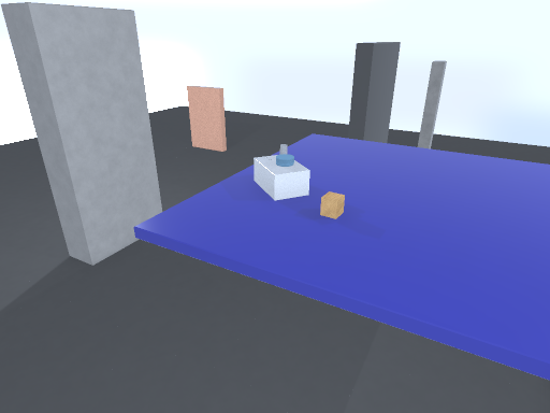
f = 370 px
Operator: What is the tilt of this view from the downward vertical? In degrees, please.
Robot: 65
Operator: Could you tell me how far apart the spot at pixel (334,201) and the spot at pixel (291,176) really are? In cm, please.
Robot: 15.2
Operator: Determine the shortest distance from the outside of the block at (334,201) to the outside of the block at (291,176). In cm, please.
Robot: 9.4
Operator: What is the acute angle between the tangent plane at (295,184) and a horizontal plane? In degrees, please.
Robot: 90
